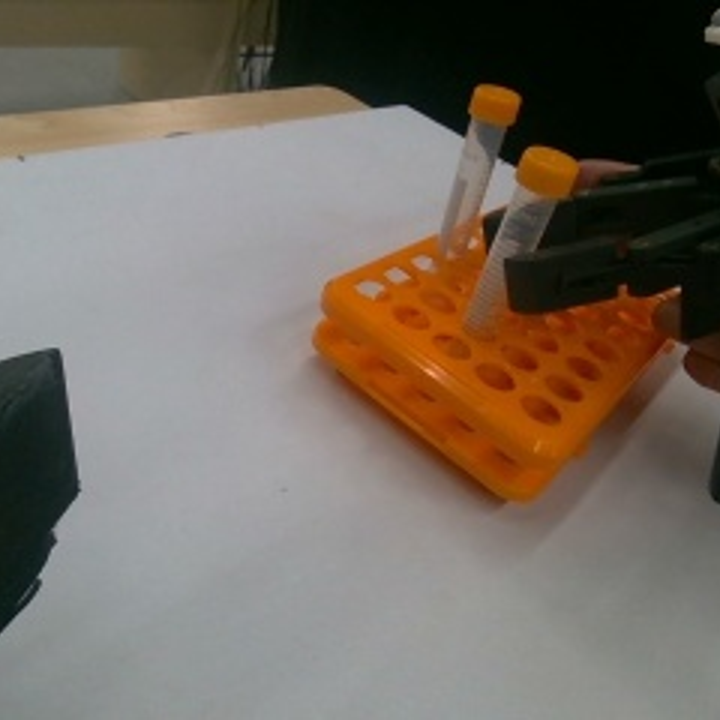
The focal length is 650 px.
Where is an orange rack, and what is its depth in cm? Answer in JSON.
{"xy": [508, 397], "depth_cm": 26.0}
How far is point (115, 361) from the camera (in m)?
0.29
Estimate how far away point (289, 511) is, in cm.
25.4
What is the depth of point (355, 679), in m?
0.21
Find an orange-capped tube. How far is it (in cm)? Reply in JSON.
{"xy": [493, 100], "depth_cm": 28.6}
